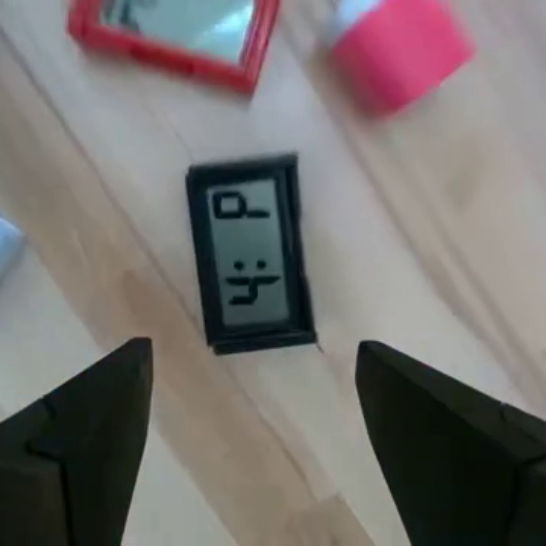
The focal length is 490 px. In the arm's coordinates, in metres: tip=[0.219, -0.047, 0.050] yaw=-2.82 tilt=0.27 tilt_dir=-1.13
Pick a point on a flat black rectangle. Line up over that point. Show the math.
Flat black rectangle: at (252, 252)
Where the gripper would land: (247, 319)
Gap right in the image ≈ 0.001 m
Gap up in the image ≈ 0.022 m
Image right, in the arm's axes = (cos(yaw), sin(yaw)) = (cos(-2.82), sin(-2.82)) = (-0.949, -0.316)
Image up, in the arm's axes = (-sin(yaw), cos(yaw)) = (0.316, -0.949)
Move = gap right × image right + gap up × image up = 0.001 × (-0.949, -0.316) + 0.022 × (0.316, -0.949) = (0.006, -0.021) m
Goal = tip + move = (0.219, -0.047) + (0.006, -0.021) = (0.225, -0.068) m
Length of the move = √(0.006² + (-0.021)²) = 0.022 m
Lined up to begin with (within 0.02 m)? 0.022 ≥ 0.02, so no
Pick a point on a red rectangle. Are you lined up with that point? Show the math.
Red rectangle: at (176, 31)
Where the gripper would land: (247, 319)
Gap right in the image ≈ -0.023 m
Gap up in the image ≈ 0.094 m
Image right, in the arm's axes = (cos(yaw), sin(yaw)) = (cos(-2.82), sin(-2.82)) = (-0.949, -0.316)
Image up, in the arm's axes = (-sin(yaw), cos(yaw)) = (0.316, -0.949)
Move = gap right × image right + gap up × image up = -0.023 × (-0.949, -0.316) + 0.094 × (0.316, -0.949) = (0.052, -0.082) m
Goal = tip + move = (0.219, -0.047) + (0.052, -0.082) = (0.271, -0.129) m
Length of the move = √(0.052² + (-0.082)²) = 0.097 m
Lined up (within 0.02 m)? 0.097 ≥ 0.02, so no
